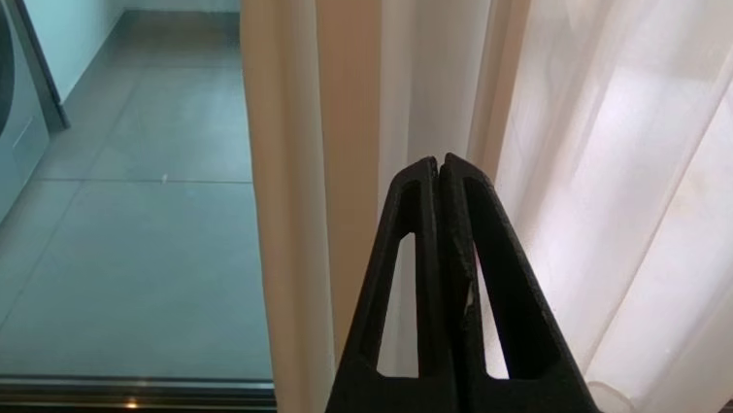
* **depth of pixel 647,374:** 994 millimeters
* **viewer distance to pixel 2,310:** 1353 millimeters
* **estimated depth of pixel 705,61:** 561 millimeters
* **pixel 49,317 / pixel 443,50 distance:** 1203 millimeters
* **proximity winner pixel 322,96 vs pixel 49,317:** pixel 322,96
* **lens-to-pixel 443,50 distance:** 457 millimeters
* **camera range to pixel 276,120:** 410 millimeters
